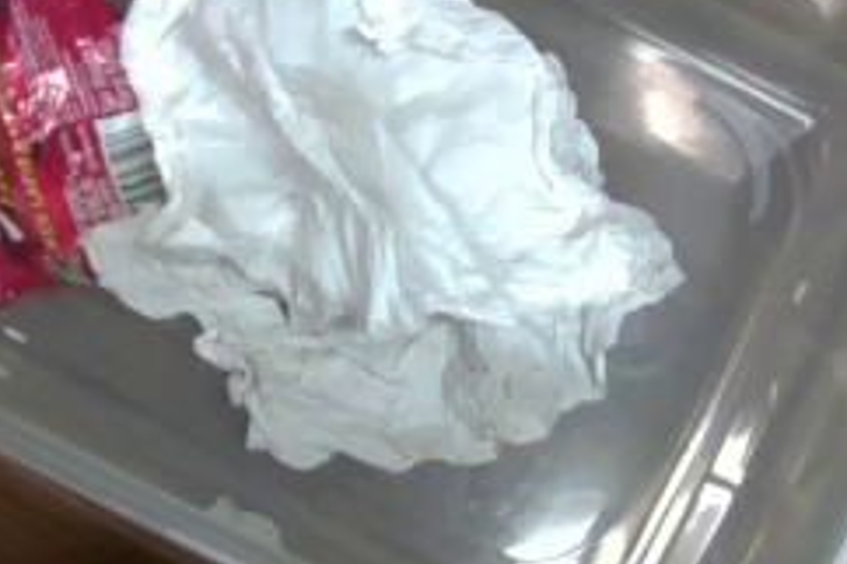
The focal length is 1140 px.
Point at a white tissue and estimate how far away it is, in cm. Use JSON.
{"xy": [404, 264], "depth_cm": 28.7}
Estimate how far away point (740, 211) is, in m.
0.325
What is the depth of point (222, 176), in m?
0.296
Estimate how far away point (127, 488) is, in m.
0.305
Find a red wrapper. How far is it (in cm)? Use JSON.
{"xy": [54, 152], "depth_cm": 29.6}
